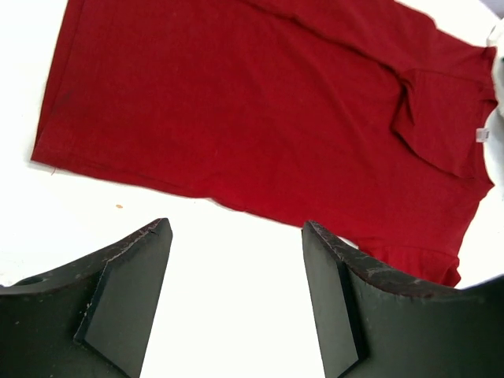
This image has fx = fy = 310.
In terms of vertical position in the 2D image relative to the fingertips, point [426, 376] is further down.
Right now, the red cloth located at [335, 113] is 12 inches from the gripper tips.
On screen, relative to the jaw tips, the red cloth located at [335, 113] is higher.
